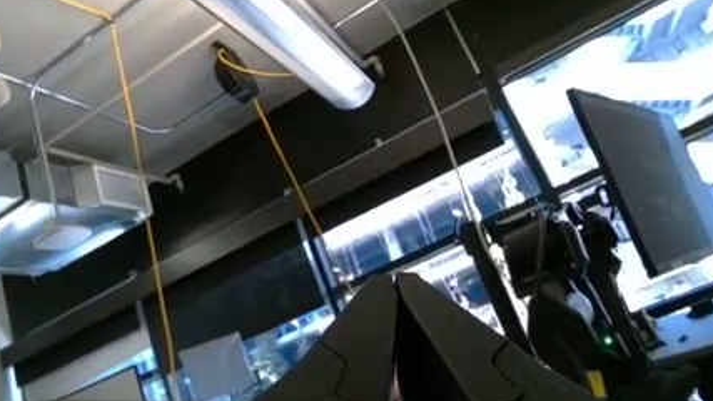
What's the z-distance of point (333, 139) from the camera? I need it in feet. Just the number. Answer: 10.4
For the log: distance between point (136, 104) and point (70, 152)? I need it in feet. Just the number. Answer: 1.7
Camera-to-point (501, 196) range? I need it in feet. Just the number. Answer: 10.0
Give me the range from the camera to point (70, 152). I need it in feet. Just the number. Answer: 9.6
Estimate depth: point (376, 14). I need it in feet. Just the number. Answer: 9.3
